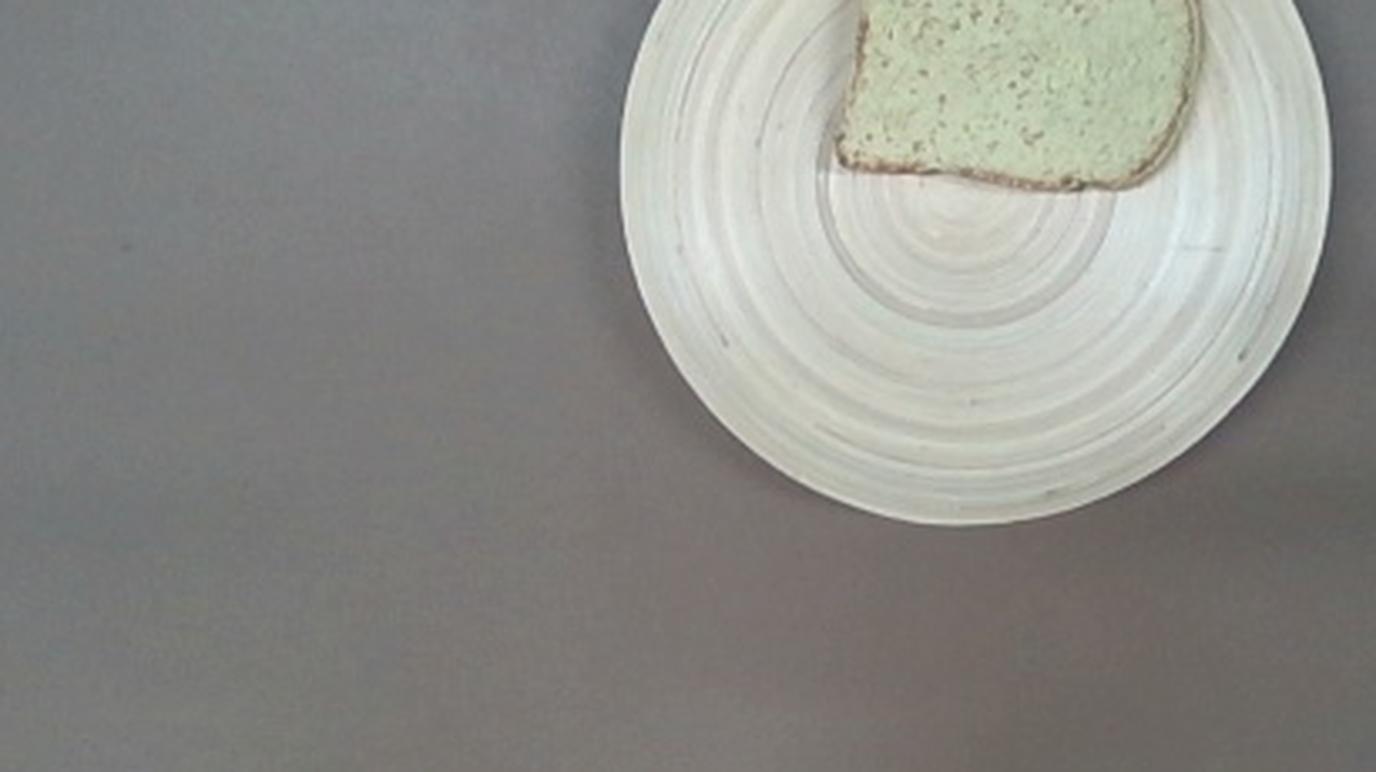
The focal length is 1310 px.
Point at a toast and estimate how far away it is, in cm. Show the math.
Position in the image: (1015, 41)
Endpoints: (864, 26), (1196, 77)
Size in pixels = sqrt((1196 - 864)^2 + (77 - 26)^2) = 336 px
Physical size ≈ 14.0 cm
Distance = focal length * physical size / size in pixels = 1310 * 14.0 / 336 = 54.6 cm
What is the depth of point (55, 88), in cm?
60.8
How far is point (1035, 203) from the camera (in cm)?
58.5
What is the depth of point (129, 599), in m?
0.659
